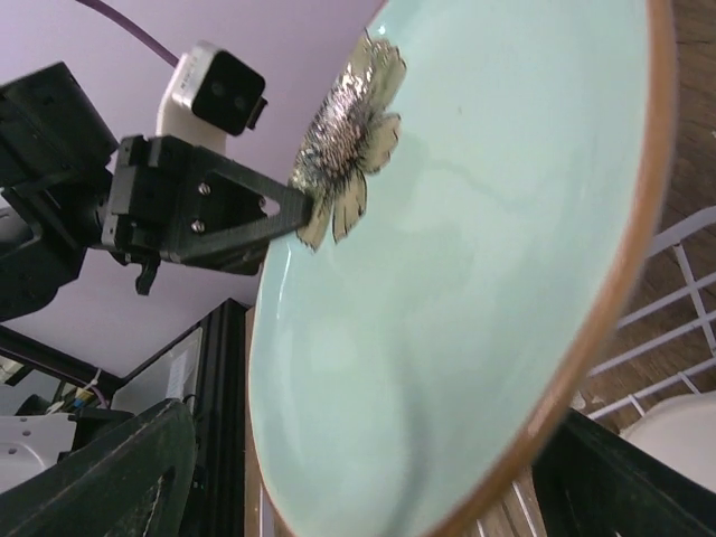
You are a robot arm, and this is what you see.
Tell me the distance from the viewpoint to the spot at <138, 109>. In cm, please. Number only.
52.3

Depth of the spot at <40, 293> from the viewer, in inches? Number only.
11.6

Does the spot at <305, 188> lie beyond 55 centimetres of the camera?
no

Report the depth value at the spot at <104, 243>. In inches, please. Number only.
9.1

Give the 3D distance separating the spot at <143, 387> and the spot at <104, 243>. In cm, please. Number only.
58.0

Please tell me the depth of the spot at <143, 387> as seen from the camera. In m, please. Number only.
0.724

